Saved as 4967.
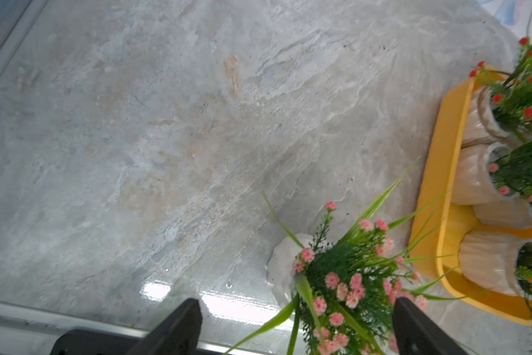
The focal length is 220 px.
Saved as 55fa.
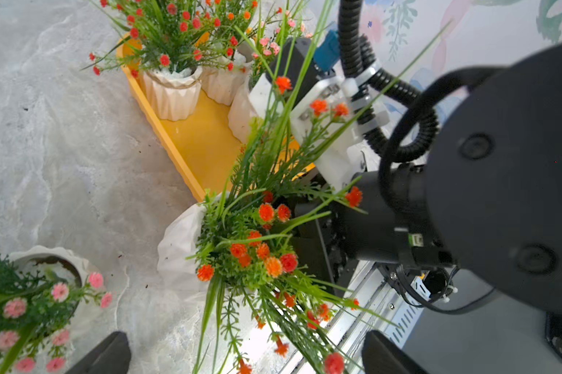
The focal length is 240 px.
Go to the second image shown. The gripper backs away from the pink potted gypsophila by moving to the right.
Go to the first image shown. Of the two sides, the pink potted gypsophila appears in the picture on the right.
